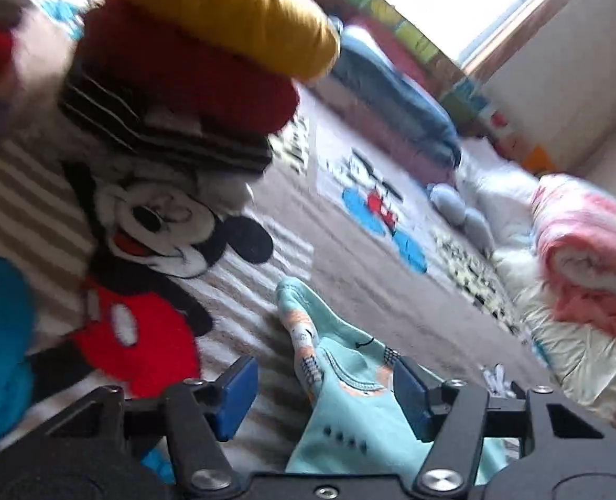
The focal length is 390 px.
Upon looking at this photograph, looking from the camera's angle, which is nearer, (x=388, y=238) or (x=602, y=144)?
(x=388, y=238)

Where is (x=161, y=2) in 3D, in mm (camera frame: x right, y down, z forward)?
(-98, -164, 208)

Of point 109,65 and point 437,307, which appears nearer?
point 109,65

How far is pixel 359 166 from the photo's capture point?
0.795m

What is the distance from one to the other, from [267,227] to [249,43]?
0.182 metres

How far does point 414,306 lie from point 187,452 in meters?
0.453

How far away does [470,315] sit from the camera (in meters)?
0.612

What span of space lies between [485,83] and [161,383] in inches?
67.72

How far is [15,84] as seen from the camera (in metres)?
0.202

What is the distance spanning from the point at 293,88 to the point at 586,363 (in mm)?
851

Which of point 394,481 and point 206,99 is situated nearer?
point 394,481

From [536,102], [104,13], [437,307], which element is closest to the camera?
[104,13]

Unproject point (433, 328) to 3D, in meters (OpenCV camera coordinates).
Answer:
(0.162, 0.100, 0.480)

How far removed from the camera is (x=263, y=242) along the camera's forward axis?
14.22 inches

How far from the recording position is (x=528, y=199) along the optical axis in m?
1.178

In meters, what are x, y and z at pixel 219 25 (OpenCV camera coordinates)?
(-0.063, -0.156, 0.235)

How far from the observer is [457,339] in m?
0.506

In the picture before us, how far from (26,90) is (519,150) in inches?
72.44

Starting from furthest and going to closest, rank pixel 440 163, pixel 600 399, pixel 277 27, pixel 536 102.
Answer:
pixel 536 102
pixel 440 163
pixel 600 399
pixel 277 27

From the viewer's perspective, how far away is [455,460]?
2.42 inches

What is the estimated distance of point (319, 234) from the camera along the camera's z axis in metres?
0.449

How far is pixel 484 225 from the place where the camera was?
40.47 inches

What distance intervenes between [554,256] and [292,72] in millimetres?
834
